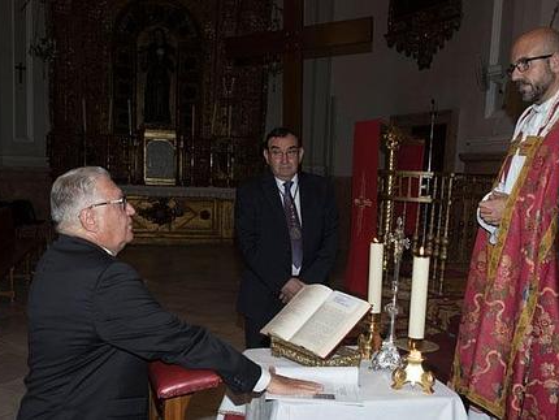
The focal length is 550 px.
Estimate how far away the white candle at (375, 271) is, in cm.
205.5
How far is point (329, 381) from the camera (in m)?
1.878
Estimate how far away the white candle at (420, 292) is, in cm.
184.1
